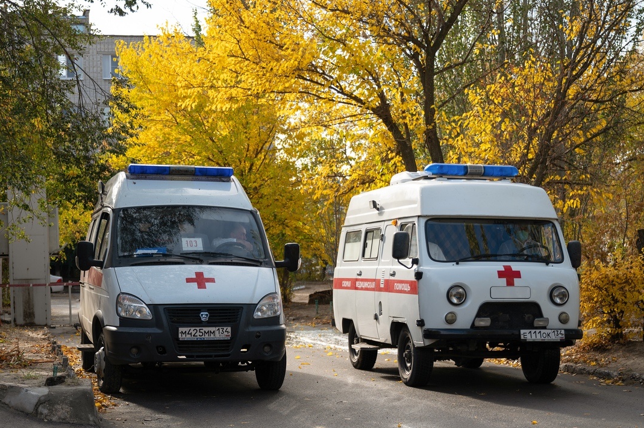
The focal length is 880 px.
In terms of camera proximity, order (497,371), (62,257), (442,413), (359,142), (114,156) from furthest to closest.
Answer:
1. (62,257)
2. (114,156)
3. (359,142)
4. (497,371)
5. (442,413)

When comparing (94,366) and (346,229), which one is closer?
(94,366)

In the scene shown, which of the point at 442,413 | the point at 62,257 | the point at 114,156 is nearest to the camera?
the point at 442,413

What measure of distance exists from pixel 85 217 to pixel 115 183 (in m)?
24.2

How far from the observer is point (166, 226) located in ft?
34.5

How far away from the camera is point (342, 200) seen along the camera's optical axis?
22432 millimetres

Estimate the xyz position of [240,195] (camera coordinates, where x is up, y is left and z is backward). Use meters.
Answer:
(0.24, 1.04, -11.19)

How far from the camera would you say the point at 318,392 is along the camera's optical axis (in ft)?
34.7

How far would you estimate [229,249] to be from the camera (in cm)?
1050

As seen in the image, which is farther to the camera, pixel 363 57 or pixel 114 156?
pixel 114 156

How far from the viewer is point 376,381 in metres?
11.6

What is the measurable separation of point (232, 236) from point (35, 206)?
12.6 m

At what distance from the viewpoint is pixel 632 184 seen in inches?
923

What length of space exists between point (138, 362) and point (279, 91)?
28.5ft

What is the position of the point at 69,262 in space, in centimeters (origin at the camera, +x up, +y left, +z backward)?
(-275, 1442, -5026)

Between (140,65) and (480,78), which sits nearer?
(480,78)

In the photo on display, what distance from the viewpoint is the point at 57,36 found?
44.1ft

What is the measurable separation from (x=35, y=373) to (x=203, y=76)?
32.7 ft

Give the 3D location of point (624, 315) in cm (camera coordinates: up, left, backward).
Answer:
(-147, -437, -1261)

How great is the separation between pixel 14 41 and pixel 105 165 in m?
3.40

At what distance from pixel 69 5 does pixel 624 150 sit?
15.2 metres

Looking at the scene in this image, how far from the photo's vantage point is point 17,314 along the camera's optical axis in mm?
21382

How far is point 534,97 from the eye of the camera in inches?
624
